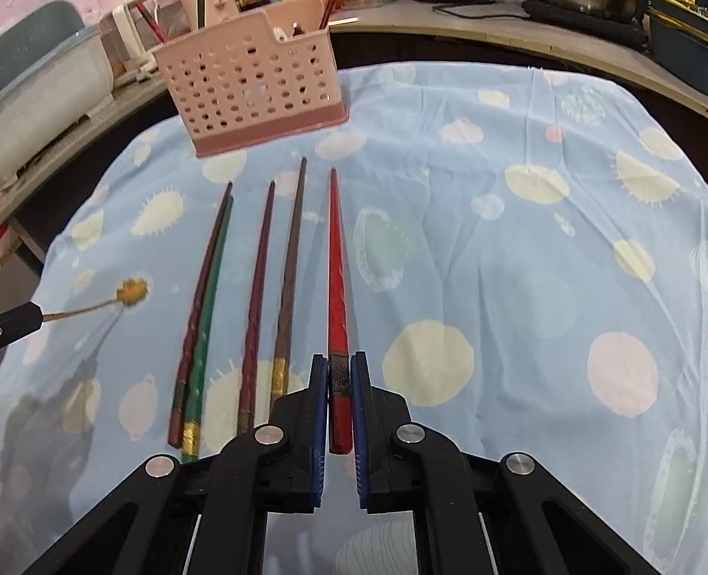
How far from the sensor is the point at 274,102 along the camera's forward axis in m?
0.325

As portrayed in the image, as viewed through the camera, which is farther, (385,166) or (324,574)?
(385,166)

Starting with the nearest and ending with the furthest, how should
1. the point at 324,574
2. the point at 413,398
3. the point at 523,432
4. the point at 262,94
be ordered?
the point at 324,574, the point at 523,432, the point at 413,398, the point at 262,94

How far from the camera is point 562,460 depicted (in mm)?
125

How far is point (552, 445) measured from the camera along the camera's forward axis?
0.428ft

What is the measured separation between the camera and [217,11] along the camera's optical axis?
667mm

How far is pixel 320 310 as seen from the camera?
204mm

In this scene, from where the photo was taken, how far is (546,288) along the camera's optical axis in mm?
180

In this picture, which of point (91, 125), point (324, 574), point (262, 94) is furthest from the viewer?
point (91, 125)

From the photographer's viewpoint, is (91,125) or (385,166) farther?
(91,125)

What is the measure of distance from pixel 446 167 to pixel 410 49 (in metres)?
0.571

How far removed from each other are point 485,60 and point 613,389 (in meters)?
0.621

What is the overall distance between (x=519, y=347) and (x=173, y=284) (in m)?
0.236

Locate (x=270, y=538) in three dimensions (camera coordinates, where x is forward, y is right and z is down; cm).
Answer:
(12.9, -3.7, 11.5)

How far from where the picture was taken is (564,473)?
0.395 ft

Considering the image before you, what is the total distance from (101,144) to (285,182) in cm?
57.8

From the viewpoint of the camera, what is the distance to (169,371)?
0.196 m

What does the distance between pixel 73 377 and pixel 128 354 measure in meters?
0.063

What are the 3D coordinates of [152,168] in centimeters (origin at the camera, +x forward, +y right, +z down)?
(38.4, -25.9, -15.3)

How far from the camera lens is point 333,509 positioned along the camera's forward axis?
0.444 ft

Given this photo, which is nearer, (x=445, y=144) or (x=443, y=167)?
(x=443, y=167)

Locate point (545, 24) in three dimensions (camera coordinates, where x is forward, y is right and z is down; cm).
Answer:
(50.4, 41.0, -54.6)

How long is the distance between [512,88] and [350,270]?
0.938ft
